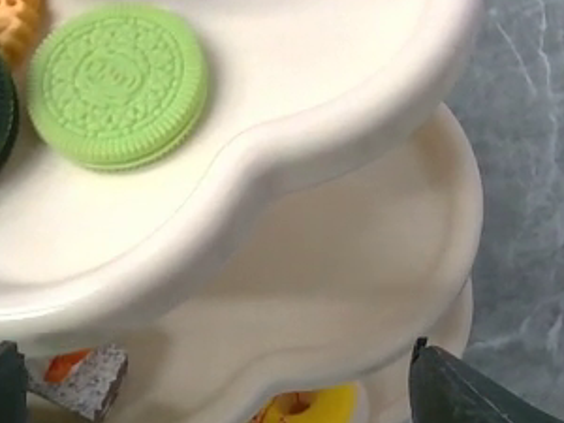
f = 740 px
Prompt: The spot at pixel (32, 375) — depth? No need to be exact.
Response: About 23 cm.

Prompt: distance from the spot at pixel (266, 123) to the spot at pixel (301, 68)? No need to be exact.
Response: I'd say 2 cm.

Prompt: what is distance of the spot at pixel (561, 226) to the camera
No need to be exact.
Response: It's 43 cm away.

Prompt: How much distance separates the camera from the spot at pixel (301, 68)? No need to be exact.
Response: It's 18 cm away.

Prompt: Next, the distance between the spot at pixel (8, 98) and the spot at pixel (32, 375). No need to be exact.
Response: approx 10 cm

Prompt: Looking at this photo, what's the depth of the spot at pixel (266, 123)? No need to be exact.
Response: That's 17 cm.

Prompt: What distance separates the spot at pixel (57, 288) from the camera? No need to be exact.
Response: The spot at pixel (57, 288) sits about 16 cm away.

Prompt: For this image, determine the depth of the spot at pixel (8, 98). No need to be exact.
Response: Close to 18 cm.

